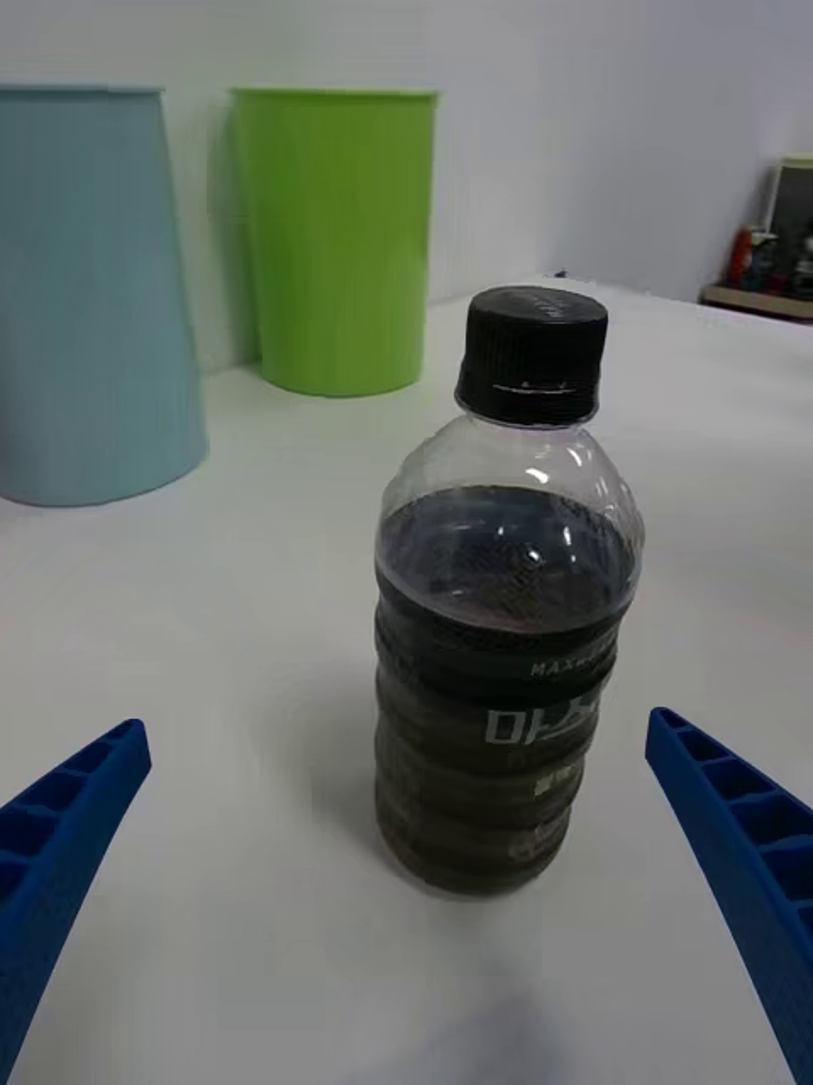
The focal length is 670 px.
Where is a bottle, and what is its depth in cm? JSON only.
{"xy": [507, 570], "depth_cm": 14.8}
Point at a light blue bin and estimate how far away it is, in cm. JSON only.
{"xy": [97, 356], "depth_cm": 38.0}
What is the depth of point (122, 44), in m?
0.459
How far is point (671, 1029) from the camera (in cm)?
18.3
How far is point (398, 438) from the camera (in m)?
0.511
